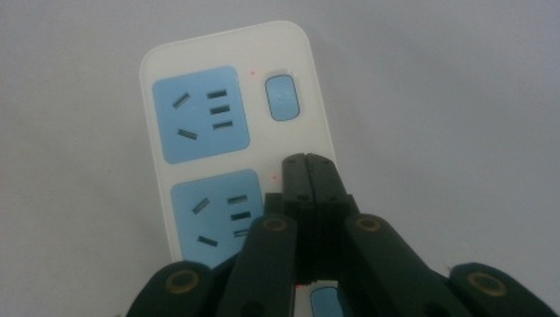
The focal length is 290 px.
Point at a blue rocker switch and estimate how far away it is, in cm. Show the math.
Location: (283, 97)
Edge pixels: (278, 76), (286, 119)
Span in pixels = √((286 − 278)² + (119 − 76)²) = 44 px
True span ≈ 1.8 cm
Depth = focal length × true span / span in pixels = 290 × 1.8 / 44 = 11.9 cm
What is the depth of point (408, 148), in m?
0.142
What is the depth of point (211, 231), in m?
0.110
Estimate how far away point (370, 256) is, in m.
0.060
